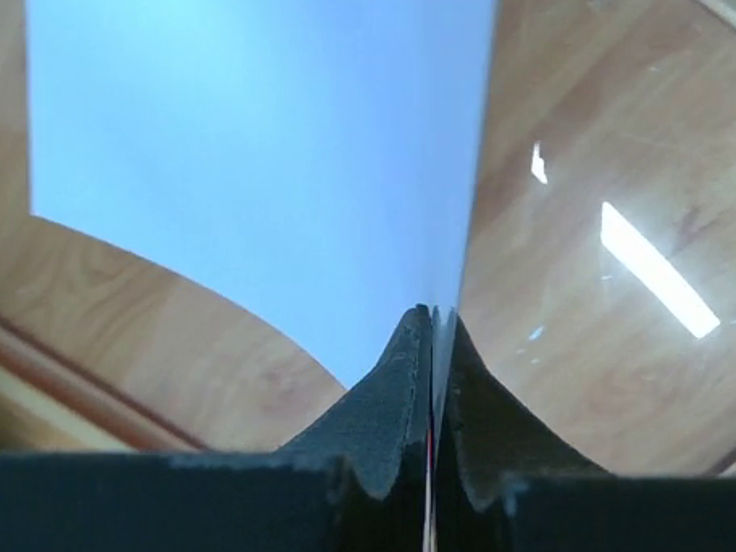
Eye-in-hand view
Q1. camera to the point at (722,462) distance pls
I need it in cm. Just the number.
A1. 29.2

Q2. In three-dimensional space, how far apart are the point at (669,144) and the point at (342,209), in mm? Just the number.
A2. 128

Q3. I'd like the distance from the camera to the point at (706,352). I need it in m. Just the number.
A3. 0.272

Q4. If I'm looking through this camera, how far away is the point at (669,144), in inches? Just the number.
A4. 9.5

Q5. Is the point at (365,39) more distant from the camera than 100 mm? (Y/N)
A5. Y

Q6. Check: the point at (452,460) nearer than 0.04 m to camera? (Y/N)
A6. N

